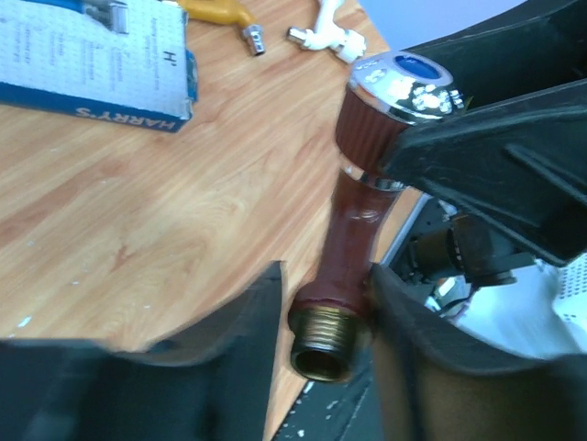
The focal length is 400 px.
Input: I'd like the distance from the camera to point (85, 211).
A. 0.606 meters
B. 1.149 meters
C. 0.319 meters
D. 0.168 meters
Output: C.
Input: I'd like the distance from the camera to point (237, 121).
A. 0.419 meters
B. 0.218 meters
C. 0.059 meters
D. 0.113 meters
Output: A.
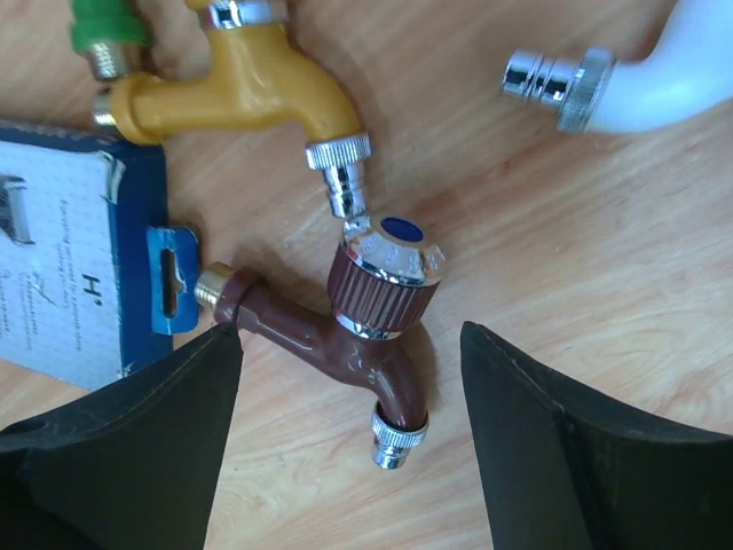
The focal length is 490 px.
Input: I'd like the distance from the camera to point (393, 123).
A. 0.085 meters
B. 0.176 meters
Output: B.
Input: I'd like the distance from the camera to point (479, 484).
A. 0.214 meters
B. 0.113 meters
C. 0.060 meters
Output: A.
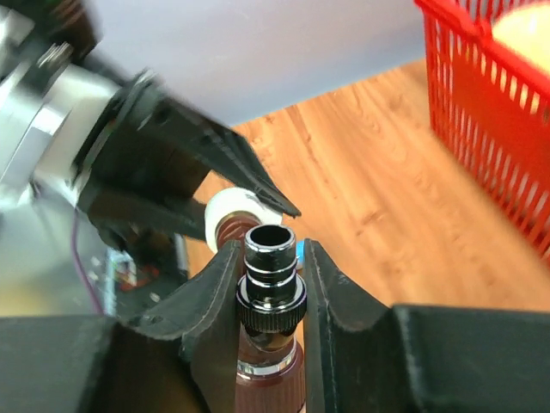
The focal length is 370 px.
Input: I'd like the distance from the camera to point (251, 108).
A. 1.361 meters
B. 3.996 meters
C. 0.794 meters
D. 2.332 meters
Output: C.
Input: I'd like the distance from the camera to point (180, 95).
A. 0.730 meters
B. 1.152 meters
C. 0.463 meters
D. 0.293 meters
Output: A.
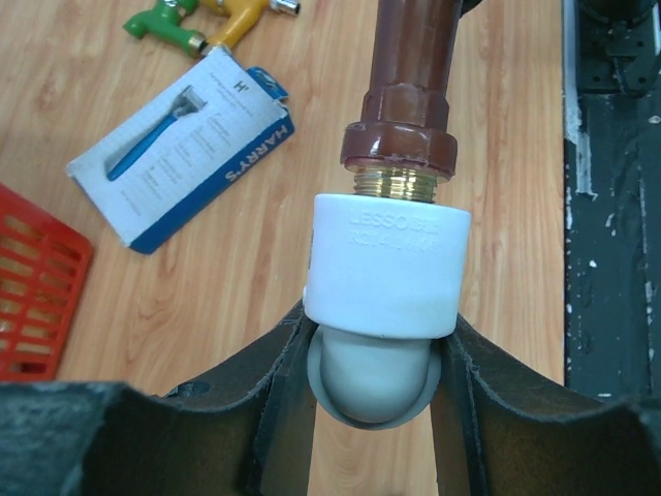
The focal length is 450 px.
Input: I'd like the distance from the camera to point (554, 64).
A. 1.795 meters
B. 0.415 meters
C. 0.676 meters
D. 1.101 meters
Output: B.
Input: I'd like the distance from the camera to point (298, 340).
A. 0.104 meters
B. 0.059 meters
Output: A.
